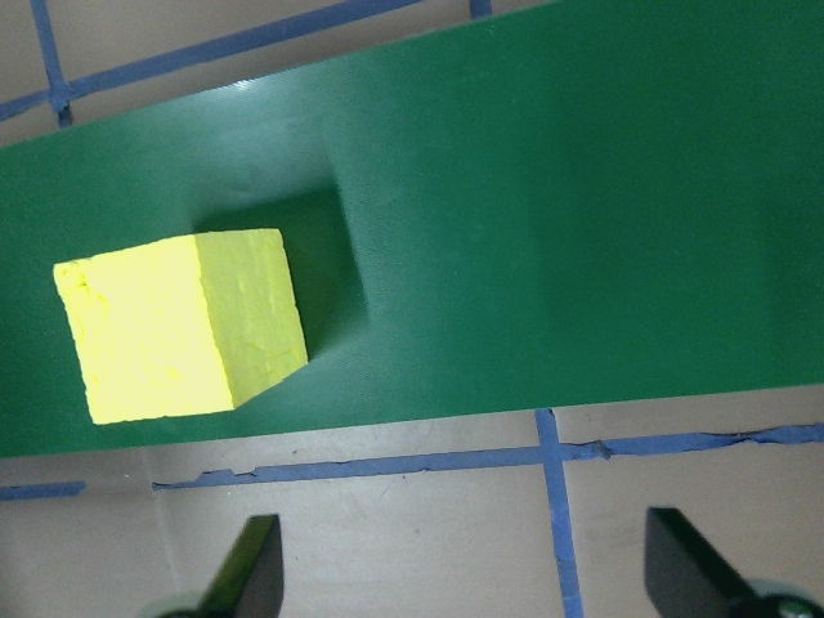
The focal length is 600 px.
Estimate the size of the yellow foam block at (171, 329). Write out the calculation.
True size: about 8.2 cm
Edges: (78, 350), (294, 303)
Size in the image = sqrt((294 - 78)^2 + (350 - 303)^2) = 221 px
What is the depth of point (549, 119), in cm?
22.2
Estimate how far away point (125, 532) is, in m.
0.397
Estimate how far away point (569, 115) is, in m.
0.220
